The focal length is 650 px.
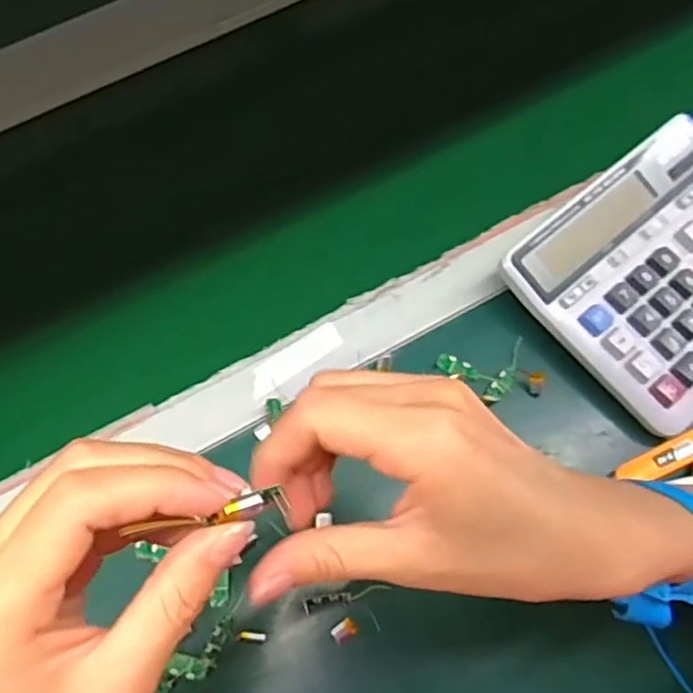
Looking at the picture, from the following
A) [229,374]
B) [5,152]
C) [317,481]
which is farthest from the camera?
[5,152]

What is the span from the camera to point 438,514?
0.211 metres

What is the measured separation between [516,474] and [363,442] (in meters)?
0.053

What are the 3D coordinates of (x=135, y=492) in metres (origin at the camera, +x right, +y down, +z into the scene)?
(-0.058, 0.040, 0.170)

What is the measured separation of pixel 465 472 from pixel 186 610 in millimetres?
94

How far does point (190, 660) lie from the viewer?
0.367m

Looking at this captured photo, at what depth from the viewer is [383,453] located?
0.207m

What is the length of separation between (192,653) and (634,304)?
0.355m

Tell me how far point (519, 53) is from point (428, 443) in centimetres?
98.8

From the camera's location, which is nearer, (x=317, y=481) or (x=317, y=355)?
(x=317, y=481)

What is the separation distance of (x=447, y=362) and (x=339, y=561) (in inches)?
10.01

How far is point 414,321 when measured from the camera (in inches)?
18.11

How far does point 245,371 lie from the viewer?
1.470ft

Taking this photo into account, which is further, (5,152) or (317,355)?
(5,152)

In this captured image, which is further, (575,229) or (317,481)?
(575,229)

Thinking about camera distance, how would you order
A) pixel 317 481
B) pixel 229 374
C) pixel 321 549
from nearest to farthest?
pixel 321 549
pixel 317 481
pixel 229 374

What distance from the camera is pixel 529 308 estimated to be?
0.453 meters

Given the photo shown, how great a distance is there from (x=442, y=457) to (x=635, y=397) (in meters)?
0.275

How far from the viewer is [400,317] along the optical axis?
1.522ft

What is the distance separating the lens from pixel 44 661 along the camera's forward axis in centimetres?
16.4

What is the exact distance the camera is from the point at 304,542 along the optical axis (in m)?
0.212

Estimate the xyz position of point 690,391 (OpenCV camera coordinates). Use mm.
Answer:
(214, 29, 430)

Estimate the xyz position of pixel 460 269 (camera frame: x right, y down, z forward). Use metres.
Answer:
(0.079, -0.054, 0.478)
